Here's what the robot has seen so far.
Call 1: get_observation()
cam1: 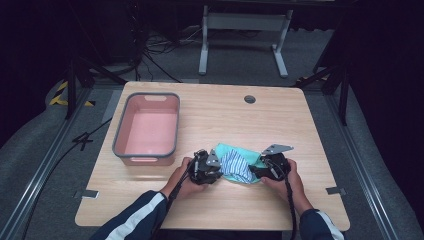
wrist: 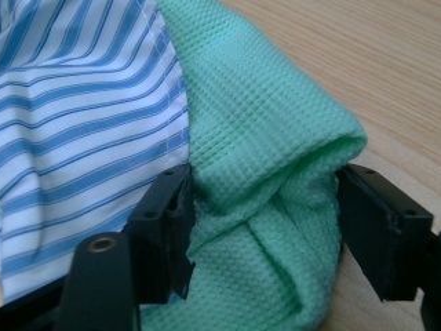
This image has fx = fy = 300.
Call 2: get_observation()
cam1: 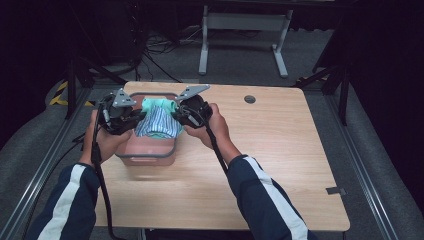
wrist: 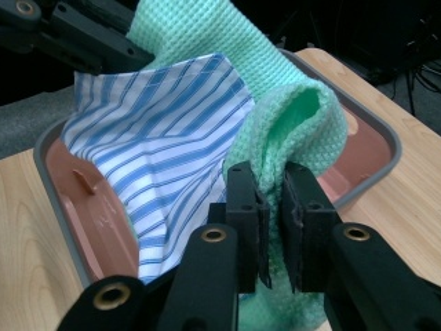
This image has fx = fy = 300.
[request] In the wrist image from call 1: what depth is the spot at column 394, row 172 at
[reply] 11.2 cm
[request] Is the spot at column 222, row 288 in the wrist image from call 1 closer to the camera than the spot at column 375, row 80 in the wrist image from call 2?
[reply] Yep
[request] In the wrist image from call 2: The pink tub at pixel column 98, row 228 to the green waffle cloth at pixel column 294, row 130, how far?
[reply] 26.0 cm
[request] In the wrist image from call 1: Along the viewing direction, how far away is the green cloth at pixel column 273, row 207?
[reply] 8.9 cm
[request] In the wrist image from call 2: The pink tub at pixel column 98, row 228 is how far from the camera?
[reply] 29.9 cm
